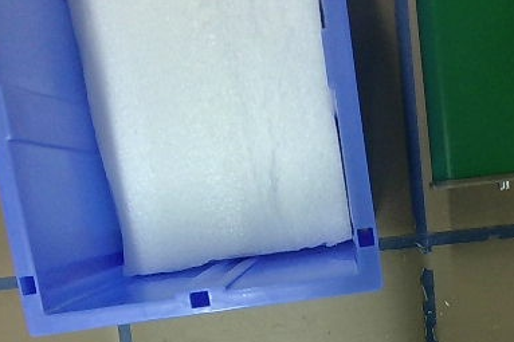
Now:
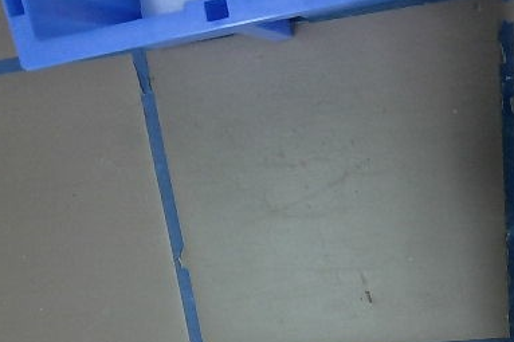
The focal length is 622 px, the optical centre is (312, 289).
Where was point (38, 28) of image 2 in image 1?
[46, 304]
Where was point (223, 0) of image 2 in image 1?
[205, 293]
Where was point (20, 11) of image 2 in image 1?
[33, 291]
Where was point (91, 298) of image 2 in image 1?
out of view
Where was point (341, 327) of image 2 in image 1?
out of view
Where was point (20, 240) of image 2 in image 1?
out of view
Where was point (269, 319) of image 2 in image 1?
out of view
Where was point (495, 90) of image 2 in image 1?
[420, 321]
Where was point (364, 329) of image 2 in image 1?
out of view
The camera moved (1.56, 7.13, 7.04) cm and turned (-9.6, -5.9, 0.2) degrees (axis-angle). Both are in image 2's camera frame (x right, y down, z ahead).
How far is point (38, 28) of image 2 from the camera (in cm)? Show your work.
In image 1: (46, 304)
Lens distortion: small
Without the rotation = (46, 304) rotated by (9.6, 5.9, -0.2) degrees = (117, 201)
Shift in y = 201 - 28 = 173 px
Pixels from centre = 201 - 289 = -88 px
Depth = (focal length * move down - pixels from centre * move ahead) / shift = (622 * 7.13 - (-88) * 7.04) / 173 = (4434.86 - (-619.52)) / 173 = 5054.38 / 173 = 29.2 cm
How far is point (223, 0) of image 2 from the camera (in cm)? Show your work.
In image 1: (205, 293)
Lens distortion: small
Without the rotation = (205, 293) rotated by (9.6, 5.9, -0.2) degrees = (269, 189)
Shift in y = 189 - 0 = 189 px
Pixels from centre = 189 - 289 = -100 px
Depth = (focal length * move down - pixels from centre * move ahead) / shift = (622 * 7.13 - (-100) * 7.04) / 189 = (4434.86 - (-704)) / 189 = 5138.86 / 189 = 27.2 cm
